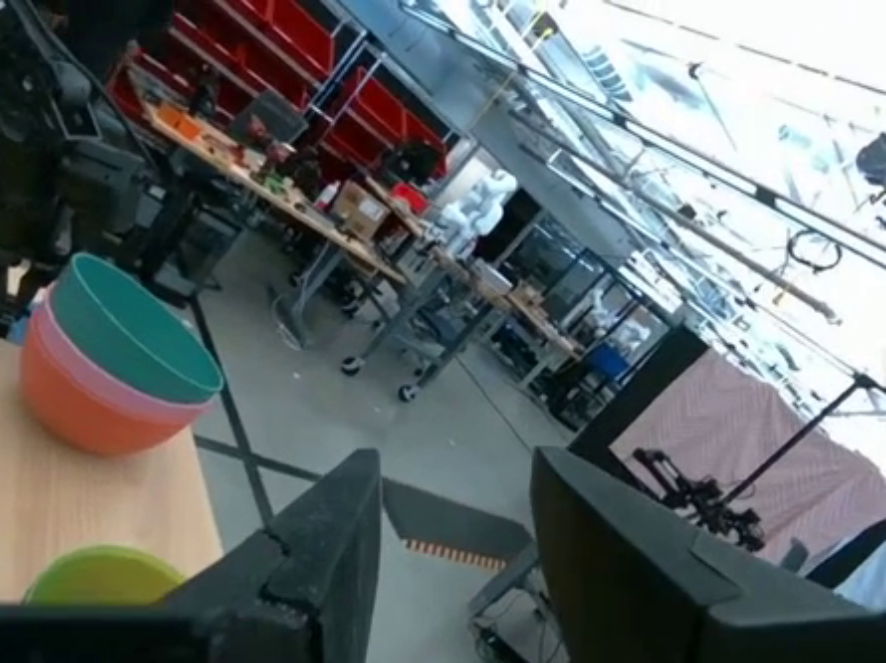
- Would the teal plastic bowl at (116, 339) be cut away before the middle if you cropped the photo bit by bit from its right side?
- No.
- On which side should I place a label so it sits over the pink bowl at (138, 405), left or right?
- Left.
